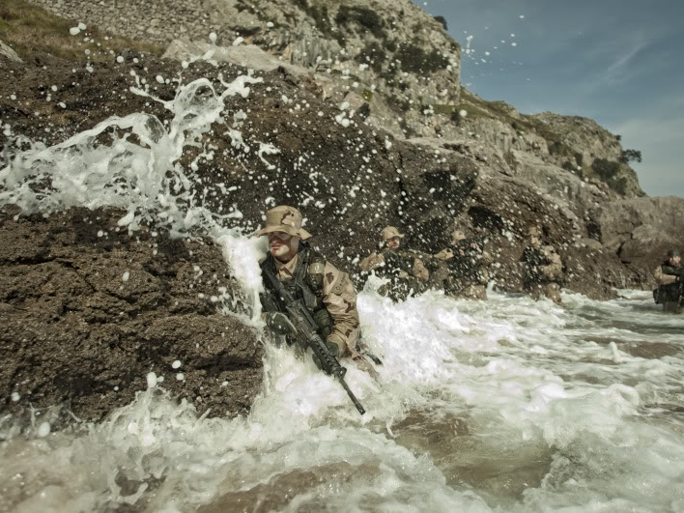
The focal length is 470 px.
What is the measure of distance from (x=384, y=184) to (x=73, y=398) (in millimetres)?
7005

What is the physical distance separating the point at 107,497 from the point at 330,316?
219 cm

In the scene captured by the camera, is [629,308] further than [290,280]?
Yes

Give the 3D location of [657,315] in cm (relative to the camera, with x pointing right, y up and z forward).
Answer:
(680, -127, 966)

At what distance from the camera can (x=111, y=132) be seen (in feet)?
14.2

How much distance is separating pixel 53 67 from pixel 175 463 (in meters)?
3.95

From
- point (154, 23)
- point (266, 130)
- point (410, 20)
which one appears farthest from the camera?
point (410, 20)

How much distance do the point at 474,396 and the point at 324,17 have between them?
1750 inches

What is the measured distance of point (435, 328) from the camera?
22.1 feet

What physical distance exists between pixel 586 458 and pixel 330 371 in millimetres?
1878

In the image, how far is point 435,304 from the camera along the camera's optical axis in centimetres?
845

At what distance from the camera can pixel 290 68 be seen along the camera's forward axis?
1008cm

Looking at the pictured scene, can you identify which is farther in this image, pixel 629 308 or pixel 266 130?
pixel 629 308

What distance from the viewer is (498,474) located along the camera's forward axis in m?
2.73

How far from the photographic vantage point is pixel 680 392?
4.06 metres

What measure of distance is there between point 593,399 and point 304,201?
447 cm

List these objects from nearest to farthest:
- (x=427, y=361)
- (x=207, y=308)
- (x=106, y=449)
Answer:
(x=106, y=449), (x=207, y=308), (x=427, y=361)

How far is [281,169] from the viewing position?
21.0ft

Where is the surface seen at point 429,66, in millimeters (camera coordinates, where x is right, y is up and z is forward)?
(9761, 21045, 51454)

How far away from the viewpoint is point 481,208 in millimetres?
13433

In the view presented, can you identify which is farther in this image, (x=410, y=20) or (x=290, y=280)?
(x=410, y=20)

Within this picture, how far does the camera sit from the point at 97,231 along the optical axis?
332 cm

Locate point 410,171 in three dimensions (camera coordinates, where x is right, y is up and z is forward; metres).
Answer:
(1.48, 1.83, 10.04)
